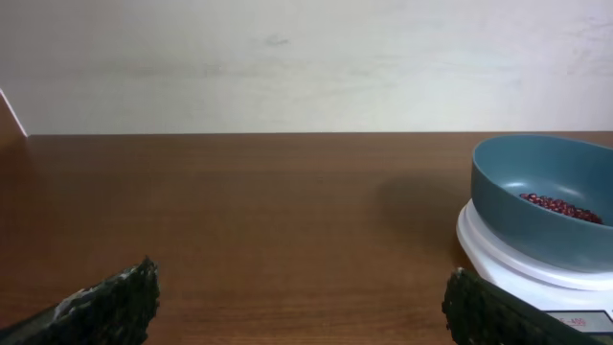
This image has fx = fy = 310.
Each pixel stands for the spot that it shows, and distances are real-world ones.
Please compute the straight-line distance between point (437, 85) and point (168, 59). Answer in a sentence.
In the real scene, point (437, 85) and point (168, 59) are separated by 49.7 cm, point to point.
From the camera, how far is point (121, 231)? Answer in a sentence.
The camera sees point (121, 231) at a depth of 37.4 cm.
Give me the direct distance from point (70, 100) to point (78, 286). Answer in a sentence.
The actual distance between point (70, 100) and point (78, 286) is close to 44.4 cm.
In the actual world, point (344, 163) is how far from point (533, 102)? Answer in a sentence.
As the crow flies, point (344, 163) to point (533, 102) is 40.5 cm.
